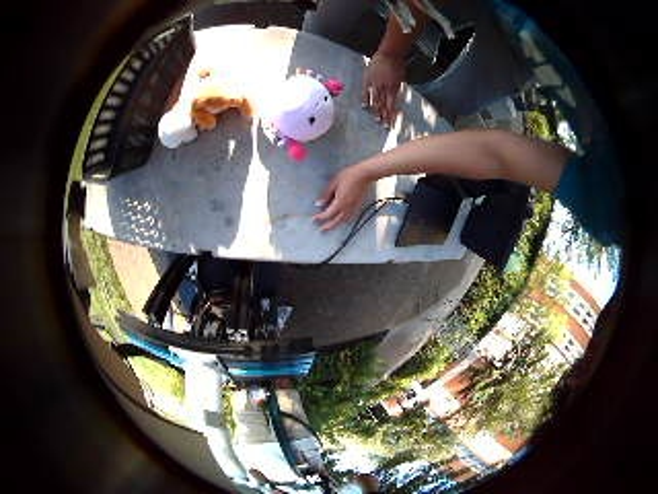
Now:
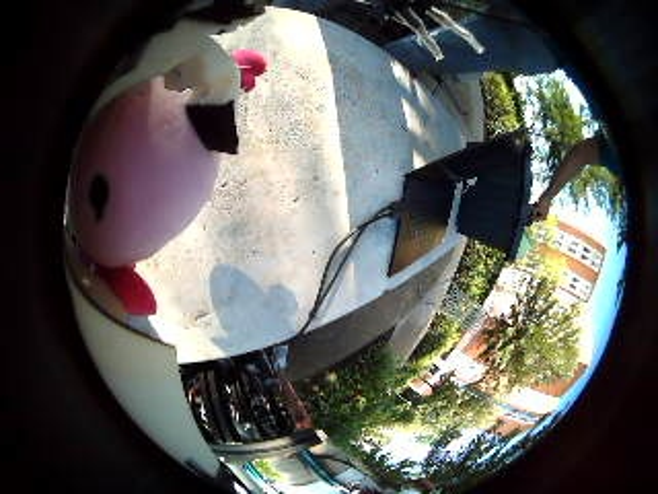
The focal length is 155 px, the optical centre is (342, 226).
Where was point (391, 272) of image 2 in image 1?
[397, 245]
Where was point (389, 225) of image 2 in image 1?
[403, 207]
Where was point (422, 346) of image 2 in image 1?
[406, 367]
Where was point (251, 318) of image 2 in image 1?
[309, 231]
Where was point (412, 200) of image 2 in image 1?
[421, 196]
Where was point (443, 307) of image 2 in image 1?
[438, 332]
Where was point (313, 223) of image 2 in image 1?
hidden
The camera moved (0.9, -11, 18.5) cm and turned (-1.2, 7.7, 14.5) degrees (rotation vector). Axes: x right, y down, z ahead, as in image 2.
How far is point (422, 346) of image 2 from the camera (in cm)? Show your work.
Same point in image 1: (406, 367)
Lens distortion: too large to triangulate
Depth by eye ≈ 419.6 cm
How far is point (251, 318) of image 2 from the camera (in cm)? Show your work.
Same point in image 1: (309, 231)
Lens distortion: too large to triangulate
Depth by eye ≈ 19.8 cm
